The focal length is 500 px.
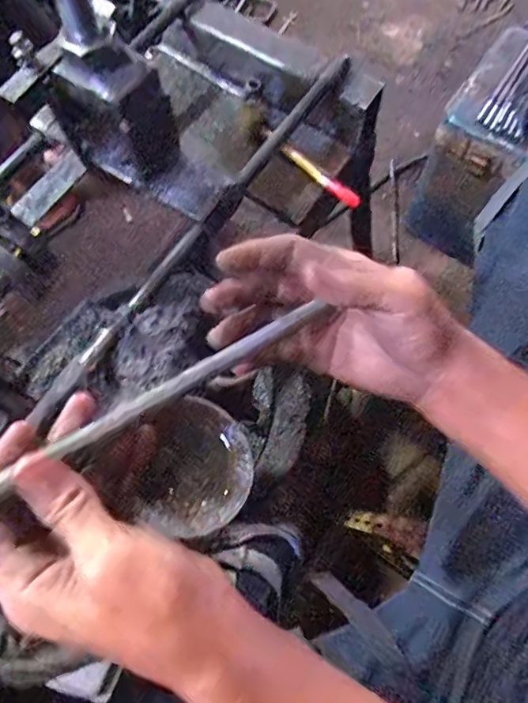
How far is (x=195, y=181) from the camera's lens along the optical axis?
47.1 centimetres

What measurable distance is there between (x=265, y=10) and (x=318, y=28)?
0.18 m

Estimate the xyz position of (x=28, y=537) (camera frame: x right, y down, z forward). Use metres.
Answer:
(-0.113, 0.089, 0.241)

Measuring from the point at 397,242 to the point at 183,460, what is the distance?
104.1 cm

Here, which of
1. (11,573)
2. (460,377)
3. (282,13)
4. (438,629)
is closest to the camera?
(11,573)

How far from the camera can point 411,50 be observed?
154.1 cm

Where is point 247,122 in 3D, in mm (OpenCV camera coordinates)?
(-19, -266, 582)

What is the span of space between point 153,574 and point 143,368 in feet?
0.84

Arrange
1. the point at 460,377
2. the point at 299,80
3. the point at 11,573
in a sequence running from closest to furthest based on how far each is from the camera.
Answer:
1. the point at 11,573
2. the point at 460,377
3. the point at 299,80

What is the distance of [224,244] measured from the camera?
468 millimetres

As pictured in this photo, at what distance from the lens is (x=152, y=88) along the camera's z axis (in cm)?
45.0

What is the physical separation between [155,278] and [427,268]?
104.6 cm

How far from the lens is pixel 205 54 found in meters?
0.63

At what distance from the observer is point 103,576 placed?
0.677 feet

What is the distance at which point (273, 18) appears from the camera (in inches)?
66.75

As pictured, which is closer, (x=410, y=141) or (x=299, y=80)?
(x=299, y=80)

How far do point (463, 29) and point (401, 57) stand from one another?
0.20m

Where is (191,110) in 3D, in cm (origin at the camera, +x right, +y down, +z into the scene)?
(-9.1, -30.2, 62.8)

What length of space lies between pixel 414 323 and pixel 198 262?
0.25 m

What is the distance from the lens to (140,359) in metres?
0.45

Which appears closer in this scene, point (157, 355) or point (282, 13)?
point (157, 355)

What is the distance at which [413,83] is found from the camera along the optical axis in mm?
1573

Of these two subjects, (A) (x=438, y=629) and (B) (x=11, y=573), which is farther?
(A) (x=438, y=629)
